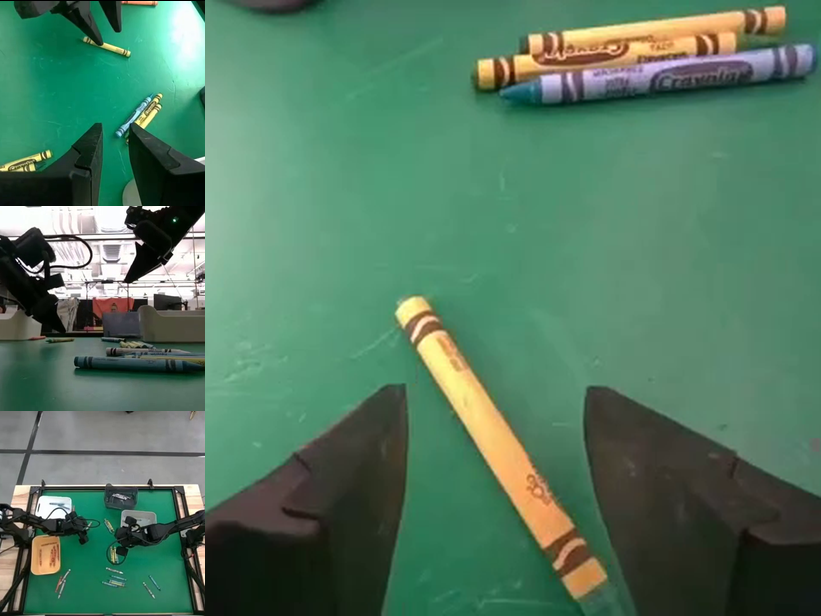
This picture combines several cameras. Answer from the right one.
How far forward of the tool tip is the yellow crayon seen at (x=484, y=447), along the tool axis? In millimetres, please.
Roughly 11mm.
